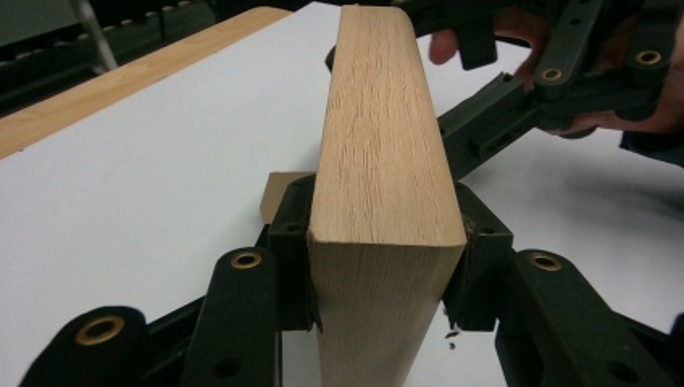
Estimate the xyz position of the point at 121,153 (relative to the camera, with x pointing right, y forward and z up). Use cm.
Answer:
(-16.3, 25.8, 3.0)

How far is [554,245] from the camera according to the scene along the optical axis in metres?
0.212

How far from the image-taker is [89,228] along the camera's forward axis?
0.209 metres

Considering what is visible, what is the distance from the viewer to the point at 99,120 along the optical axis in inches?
11.35

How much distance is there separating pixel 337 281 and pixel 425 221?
1.9cm

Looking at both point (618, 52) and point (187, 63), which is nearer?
point (618, 52)

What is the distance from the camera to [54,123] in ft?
1.038

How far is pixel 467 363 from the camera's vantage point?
0.161m

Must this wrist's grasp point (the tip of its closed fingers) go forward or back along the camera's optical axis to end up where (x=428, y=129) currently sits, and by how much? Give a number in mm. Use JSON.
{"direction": "back", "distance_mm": 34}

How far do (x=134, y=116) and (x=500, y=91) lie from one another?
0.936ft

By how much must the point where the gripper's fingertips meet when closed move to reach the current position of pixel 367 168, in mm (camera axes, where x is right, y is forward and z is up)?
(-5, -44, 12)

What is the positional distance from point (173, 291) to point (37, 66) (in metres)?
1.748

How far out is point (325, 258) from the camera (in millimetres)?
60

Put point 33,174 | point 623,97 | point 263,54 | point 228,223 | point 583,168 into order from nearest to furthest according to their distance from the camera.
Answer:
point 623,97 → point 228,223 → point 33,174 → point 583,168 → point 263,54

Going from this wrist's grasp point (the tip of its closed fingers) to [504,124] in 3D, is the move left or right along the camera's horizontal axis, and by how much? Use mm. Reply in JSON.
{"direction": "right", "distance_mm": 53}

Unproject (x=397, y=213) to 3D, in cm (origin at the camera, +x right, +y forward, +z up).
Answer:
(1.0, 6.1, -0.3)

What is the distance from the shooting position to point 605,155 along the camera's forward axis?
0.277m

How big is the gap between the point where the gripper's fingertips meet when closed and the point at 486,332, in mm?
105

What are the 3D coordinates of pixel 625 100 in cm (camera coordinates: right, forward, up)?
(10.4, 12.8, 3.4)

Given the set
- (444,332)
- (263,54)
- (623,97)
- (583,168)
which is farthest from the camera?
(263,54)

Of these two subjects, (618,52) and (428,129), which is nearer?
(428,129)

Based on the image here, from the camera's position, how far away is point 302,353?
0.532 ft

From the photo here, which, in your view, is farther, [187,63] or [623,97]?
[187,63]

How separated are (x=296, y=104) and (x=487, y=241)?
10.82 inches

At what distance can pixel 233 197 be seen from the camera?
23.1cm

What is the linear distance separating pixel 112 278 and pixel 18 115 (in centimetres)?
25.3

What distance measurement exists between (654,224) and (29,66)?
191.1 cm
